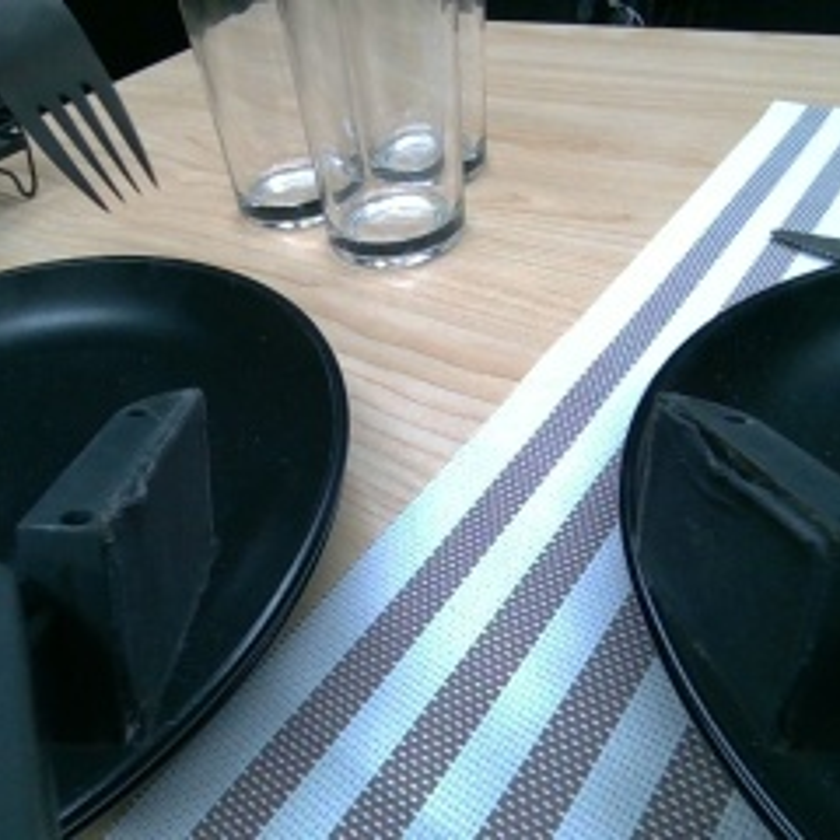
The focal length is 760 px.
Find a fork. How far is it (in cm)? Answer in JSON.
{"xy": [33, 47], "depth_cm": 17.2}
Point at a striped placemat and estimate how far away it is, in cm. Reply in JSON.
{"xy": [460, 708], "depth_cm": 16.0}
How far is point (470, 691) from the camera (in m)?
0.16
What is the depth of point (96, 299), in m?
0.26
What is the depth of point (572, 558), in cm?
18.4
